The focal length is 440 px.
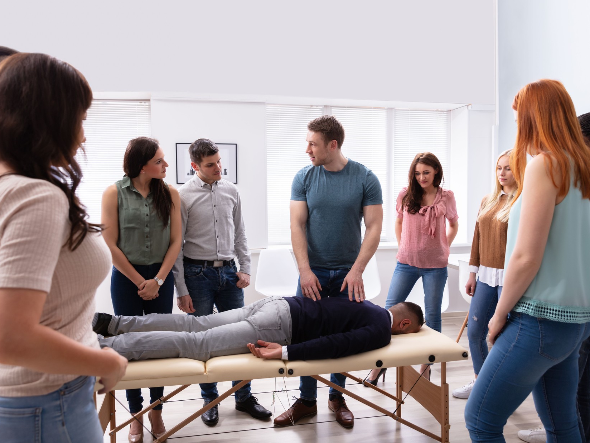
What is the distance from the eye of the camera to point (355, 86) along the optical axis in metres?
4.19

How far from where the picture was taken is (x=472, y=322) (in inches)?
96.2

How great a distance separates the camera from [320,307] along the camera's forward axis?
2163 mm

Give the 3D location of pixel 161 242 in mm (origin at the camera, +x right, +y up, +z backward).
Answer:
(-708, -110, -2360)

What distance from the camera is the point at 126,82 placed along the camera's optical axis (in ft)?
12.4

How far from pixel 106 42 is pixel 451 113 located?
139 inches

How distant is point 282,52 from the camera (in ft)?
12.9

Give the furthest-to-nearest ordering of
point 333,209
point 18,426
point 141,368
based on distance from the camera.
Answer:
point 333,209 → point 141,368 → point 18,426

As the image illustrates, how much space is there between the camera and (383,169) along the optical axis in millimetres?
4856

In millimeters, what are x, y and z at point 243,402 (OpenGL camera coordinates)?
(-304, -1061, -2603)

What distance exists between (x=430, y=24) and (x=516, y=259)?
136 inches

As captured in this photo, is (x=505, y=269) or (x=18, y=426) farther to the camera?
(x=505, y=269)

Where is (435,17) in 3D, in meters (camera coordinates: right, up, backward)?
(1.29, 1.87, -4.08)

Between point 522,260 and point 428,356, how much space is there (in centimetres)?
91

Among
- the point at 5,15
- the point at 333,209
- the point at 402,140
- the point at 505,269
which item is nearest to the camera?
the point at 505,269

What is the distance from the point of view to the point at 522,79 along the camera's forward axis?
4072mm

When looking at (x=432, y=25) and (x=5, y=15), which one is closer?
(x=5, y=15)

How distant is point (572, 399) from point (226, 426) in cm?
173

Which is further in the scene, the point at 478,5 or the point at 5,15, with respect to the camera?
the point at 478,5

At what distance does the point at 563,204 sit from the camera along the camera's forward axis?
124 centimetres

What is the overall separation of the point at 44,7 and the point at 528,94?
3638 mm

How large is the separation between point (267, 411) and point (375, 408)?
675 millimetres

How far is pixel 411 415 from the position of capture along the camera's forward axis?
2543 mm
